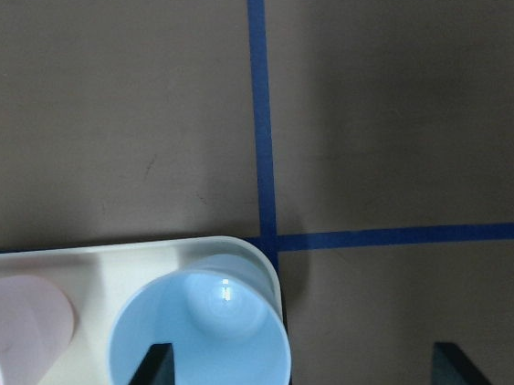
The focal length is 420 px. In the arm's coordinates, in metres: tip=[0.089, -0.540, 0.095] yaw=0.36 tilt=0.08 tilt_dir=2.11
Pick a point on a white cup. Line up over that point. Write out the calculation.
White cup: pixel (26, 314)
Spot straight below the gripper: (298, 287)
Error right in the image ≈ -0.137 m
Error up in the image ≈ 0.001 m
Image right, in the arm's axes = (cos(yaw), sin(yaw)) = (cos(0.36), sin(0.36)) = (0.936, 0.352)
Image up, in the arm's axes = (-sin(yaw), cos(yaw)) = (-0.352, 0.936)
Move = error right × image right + error up × image up = -0.137 × (0.936, 0.352) + 0.001 × (-0.352, 0.936) = (-0.129, -0.047) m
Goal = tip + move = (0.089, -0.540) + (-0.129, -0.047) = (-0.040, -0.587) m
Length of the move = √((-0.129)² + (-0.047)²) = 0.137 m
Lined up already (within 0.02 m)? 0.137 ≥ 0.02, so no
